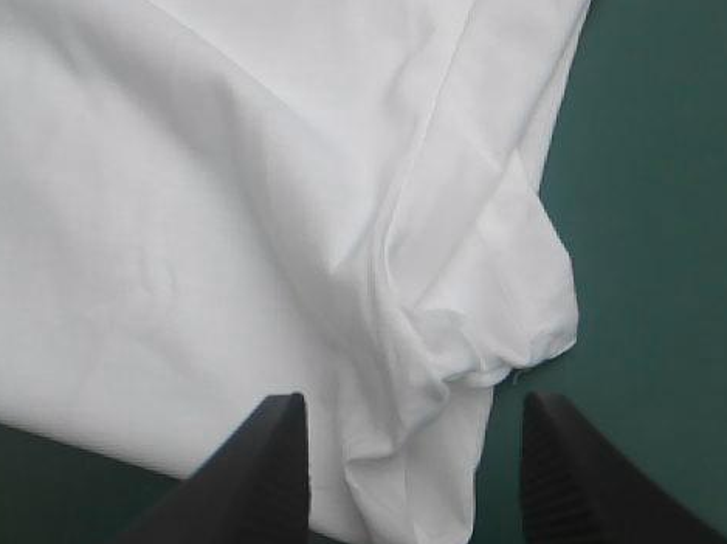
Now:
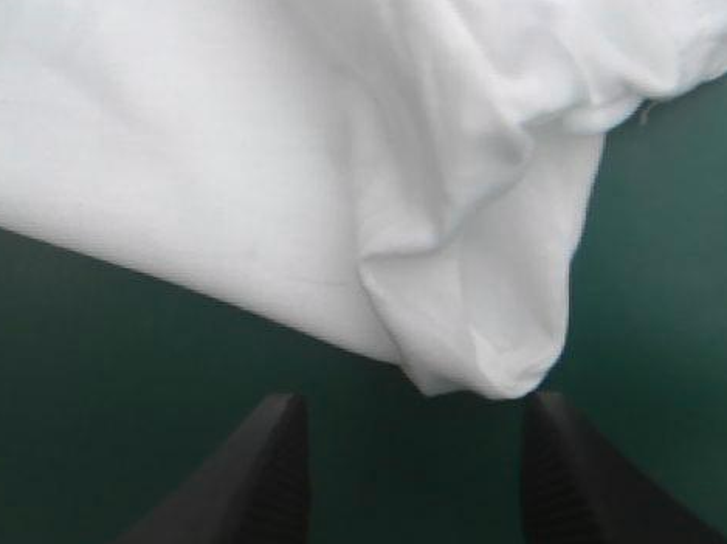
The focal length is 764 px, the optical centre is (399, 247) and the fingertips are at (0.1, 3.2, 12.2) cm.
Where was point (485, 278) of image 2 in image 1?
[421, 484]
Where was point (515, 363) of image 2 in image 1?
out of view
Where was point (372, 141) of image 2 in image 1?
[353, 390]
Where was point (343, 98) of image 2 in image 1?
[335, 364]
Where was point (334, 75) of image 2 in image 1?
[330, 350]
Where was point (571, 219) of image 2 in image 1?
[474, 442]
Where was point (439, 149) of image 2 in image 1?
[395, 394]
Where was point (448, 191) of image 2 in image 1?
[401, 418]
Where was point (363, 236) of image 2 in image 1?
[346, 449]
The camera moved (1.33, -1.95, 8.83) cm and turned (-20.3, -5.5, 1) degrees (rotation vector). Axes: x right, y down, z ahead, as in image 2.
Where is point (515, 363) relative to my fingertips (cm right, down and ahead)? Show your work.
In image 1: out of view, so can't triangulate
Depth by eye ≈ 14.7 cm
Right of the camera = (x - centre x) · depth / focal length = (515 - 399) · 14.7 / 764 = 2.2 cm
Down from the camera = (y - centre y) · depth / focal length = (363 - 247) · 14.7 / 764 = 2.2 cm
Offset = (right, down, depth) - fingertips = (2.2, 2.2, 14.7) - (0.1, 3.2, 12.2) = (2.1, -1.0, 2.5) cm
Between the fingers? no
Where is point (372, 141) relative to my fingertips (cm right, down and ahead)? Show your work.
In image 1: (353, 390)
Lens distortion: small
With the camera's turn undone = (353, 390) rotated by (20.3, 5.5, -1) degrees = (427, 116)
Shift in x = 427 - 372 = 55 px
Pixels from centre = 427 - 399 = 28 px
Depth = (focal length · move right - pixels from centre · move ahead) / shift = (764 · 1.33 - 28 · 8.83) / 55 = (1016.12 - 247.24) / 55 = 768.88 / 55 = 14.0 cm
Right of the camera = (x - centre x) · depth / focal length = (372 - 399) · 14.0 / 764 = -0.5 cm
Down from the camera = (y - centre y) · depth / focal length = (141 - 247) · 14.0 / 764 = -1.9 cm
Offset = (right, down, depth) - fingertips = (-0.5, -1.9, 14.0) - (0.1, 3.2, 12.2) = (-0.6, -5.1, 1.8) cm
Between the fingers? no
